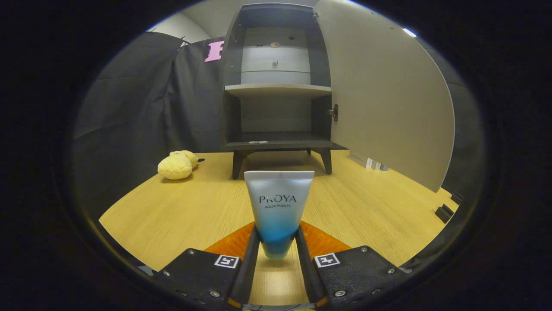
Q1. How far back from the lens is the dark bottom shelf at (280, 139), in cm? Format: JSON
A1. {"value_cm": 46.3}

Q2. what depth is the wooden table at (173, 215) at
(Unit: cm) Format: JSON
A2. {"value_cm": 25.0}

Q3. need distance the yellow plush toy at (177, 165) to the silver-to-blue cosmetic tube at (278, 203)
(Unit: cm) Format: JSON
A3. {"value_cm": 47.2}

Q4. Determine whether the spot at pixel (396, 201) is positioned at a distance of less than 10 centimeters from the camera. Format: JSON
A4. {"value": false}

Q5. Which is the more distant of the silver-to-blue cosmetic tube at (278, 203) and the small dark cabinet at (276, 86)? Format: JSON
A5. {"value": "small dark cabinet"}

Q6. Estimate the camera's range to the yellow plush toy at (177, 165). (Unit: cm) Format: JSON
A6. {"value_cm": 40.5}

